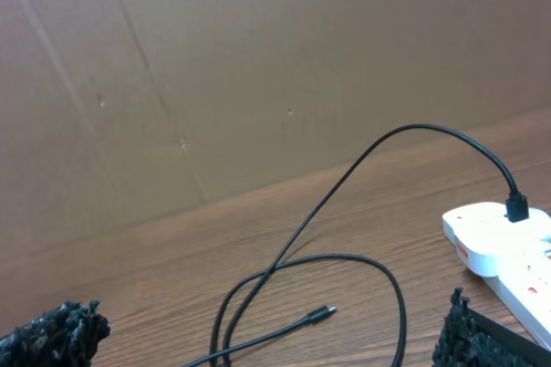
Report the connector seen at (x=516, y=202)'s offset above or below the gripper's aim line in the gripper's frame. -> down by 2.0 in
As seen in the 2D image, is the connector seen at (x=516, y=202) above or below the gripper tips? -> above
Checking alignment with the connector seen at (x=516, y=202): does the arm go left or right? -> right
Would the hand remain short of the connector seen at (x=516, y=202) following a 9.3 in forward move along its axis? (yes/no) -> no
